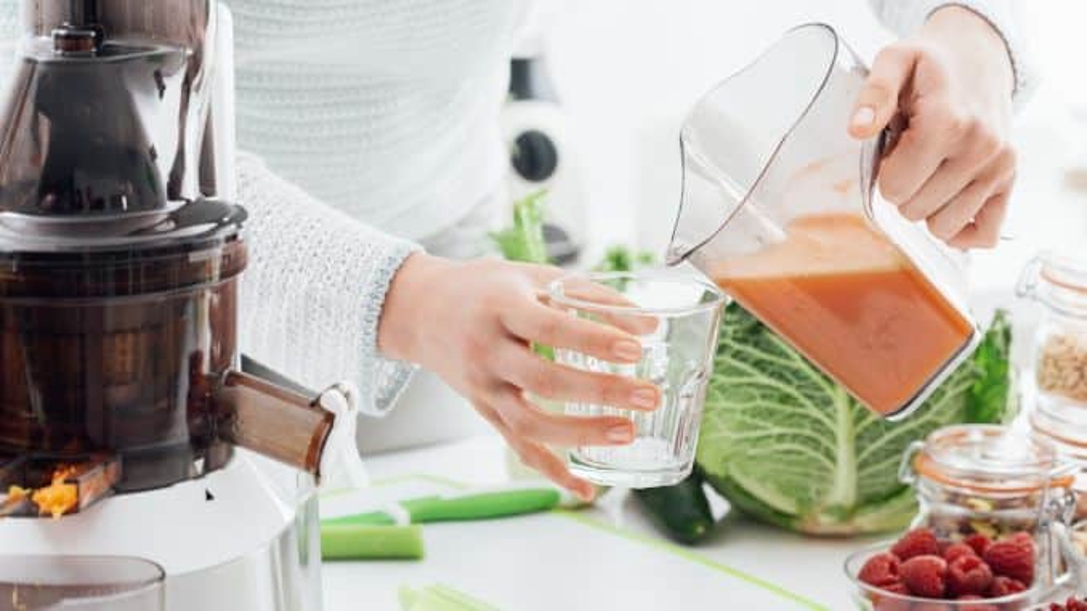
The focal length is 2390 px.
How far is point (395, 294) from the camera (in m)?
1.174
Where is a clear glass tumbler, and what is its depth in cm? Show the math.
Location: (661, 363)
Edges: (645, 486), (646, 273)
Size in pixels = √((646 - 645)² + (486 - 273)²) = 213 px
Physical size ≈ 9.7 cm
Distance = focal length × physical size / size in pixels = 2390 × 9.7 / 213 = 108.8 cm
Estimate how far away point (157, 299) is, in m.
0.870
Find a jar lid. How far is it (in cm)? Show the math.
Location: (991, 461)
Edges: (919, 453), (1071, 469)
Size in pixels = √((1071 - 919)² + (469 - 453)²) = 153 px
Physical size ≈ 8.0 cm
Distance = focal length × physical size / size in pixels = 2390 × 8.0 / 153 = 125.0 cm
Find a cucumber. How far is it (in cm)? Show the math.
Location: (678, 510)
Edges: (634, 491), (712, 528)
Size in pixels = √((712 - 634)² + (528 - 491)²) = 86 px
Physical size ≈ 4.9 cm
Distance = focal length × physical size / size in pixels = 2390 × 4.9 / 86 = 136.2 cm
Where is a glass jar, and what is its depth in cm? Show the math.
Location: (991, 488)
Edges: (906, 454), (1070, 518)
Size in pixels = √((1070 - 906)² + (518 - 454)²) = 176 px
Physical size ≈ 9.1 cm
Distance = focal length × physical size / size in pixels = 2390 × 9.1 / 176 = 123.6 cm
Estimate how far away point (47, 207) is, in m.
0.864
